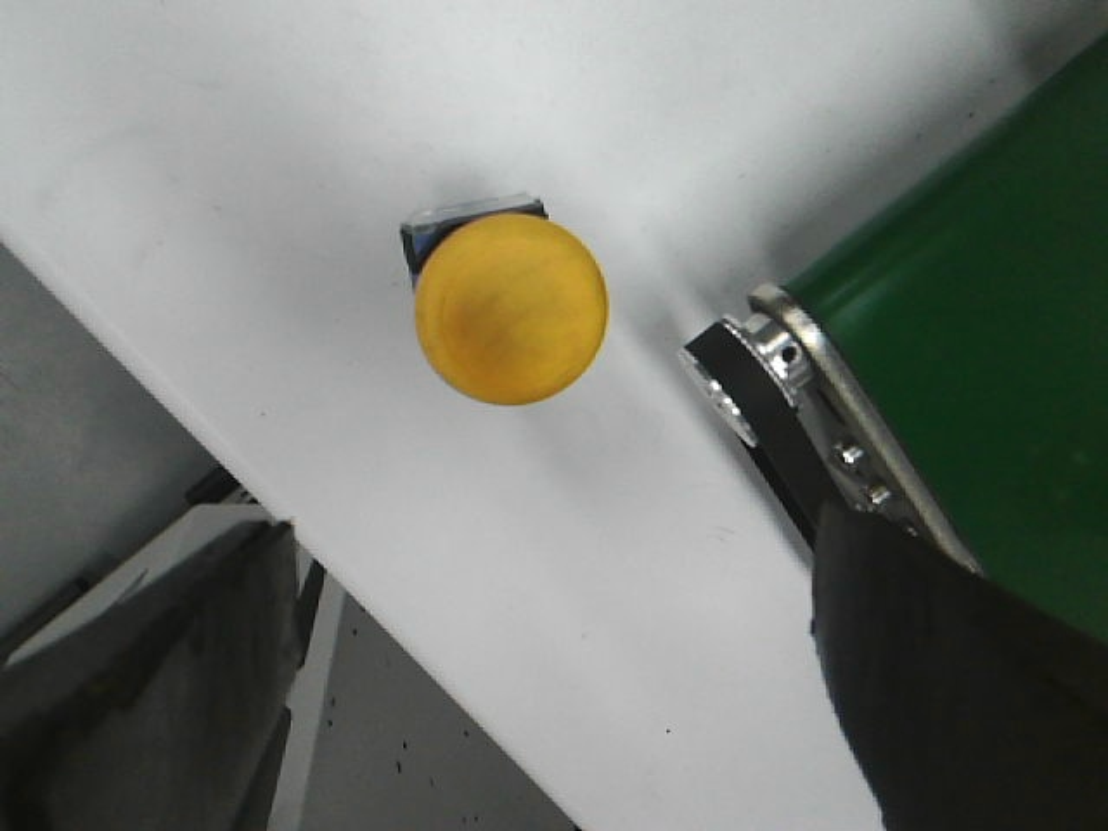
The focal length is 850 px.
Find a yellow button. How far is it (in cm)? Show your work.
Position in the image: (509, 289)
Edges: (416, 309), (606, 309)
Span in pixels = 606 - 416 = 190 px
Physical span: about 3.7 cm
Distance = focal length * physical span / span in pixels = 850 * 3.7 / 190 = 16.6 cm
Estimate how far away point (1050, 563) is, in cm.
20.9
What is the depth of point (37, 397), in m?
0.919
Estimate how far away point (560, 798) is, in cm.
29.4
